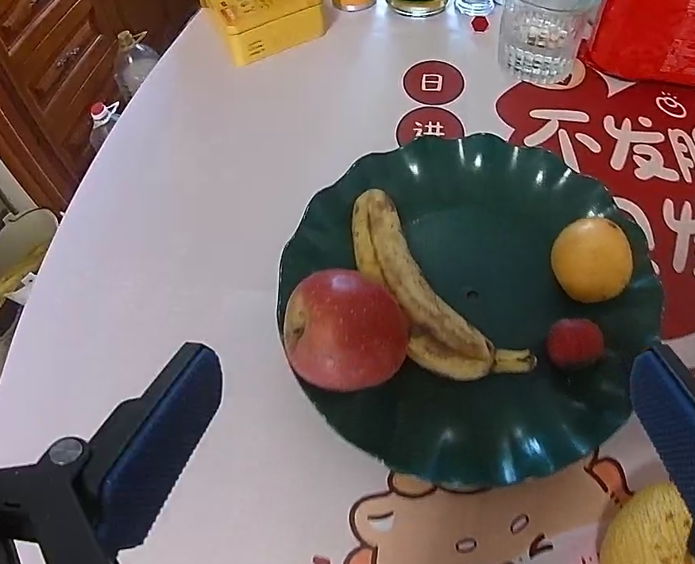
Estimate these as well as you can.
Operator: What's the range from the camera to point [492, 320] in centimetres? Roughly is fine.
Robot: 29
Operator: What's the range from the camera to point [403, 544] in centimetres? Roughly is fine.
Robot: 24
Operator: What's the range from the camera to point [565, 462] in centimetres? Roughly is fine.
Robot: 23
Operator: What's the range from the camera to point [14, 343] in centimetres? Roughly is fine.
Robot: 33
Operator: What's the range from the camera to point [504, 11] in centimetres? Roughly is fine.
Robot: 36
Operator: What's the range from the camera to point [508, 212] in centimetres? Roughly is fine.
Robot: 33
